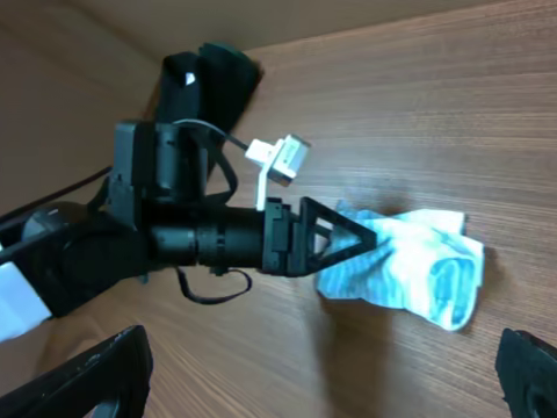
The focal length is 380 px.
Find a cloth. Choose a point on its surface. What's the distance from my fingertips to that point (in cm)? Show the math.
Where the fingertips would meet: pixel (332, 345), depth ≈ 9.5 cm
Cloth: pixel (418, 274), depth ≈ 32.3 cm
Forward = object depth − fingertip depth = 32.3 − 9.5 = 22.8 cm
Right of the fingertips ≈ 7.3 cm
Down from the fingertips ≈ 2.3 cm
Total distance = √(forward² + right² + down²) = √(22.8² + 7.3² + 2.3²) = 24.1 cm
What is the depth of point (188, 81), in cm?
64.1
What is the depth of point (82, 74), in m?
0.752
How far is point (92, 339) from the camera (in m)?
0.664
